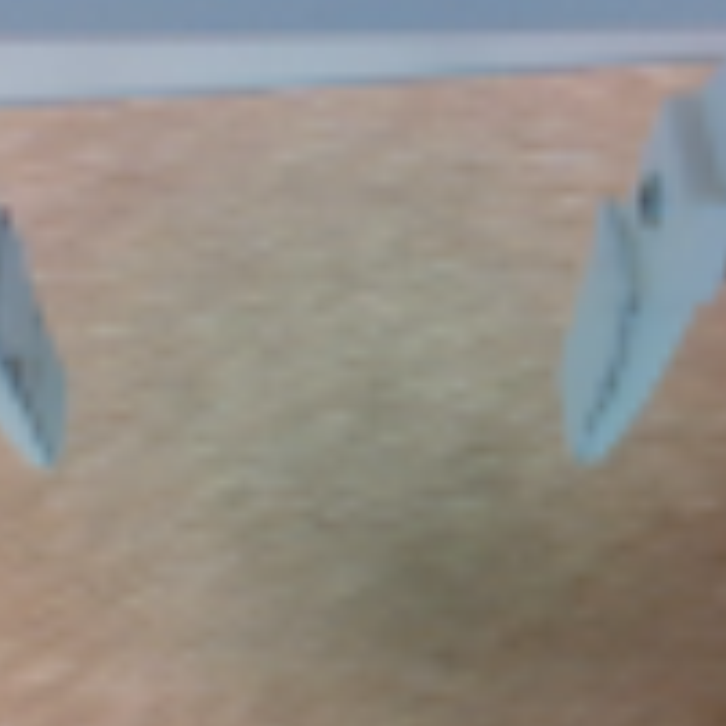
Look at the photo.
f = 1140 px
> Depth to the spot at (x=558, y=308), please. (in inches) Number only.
11.5
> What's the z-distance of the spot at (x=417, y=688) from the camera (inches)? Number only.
9.9
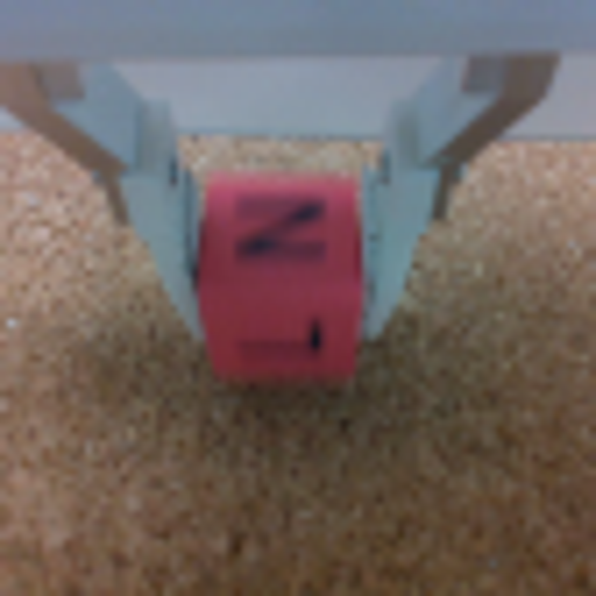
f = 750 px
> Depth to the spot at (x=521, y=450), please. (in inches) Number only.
7.0
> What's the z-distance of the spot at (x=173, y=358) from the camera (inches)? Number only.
7.5
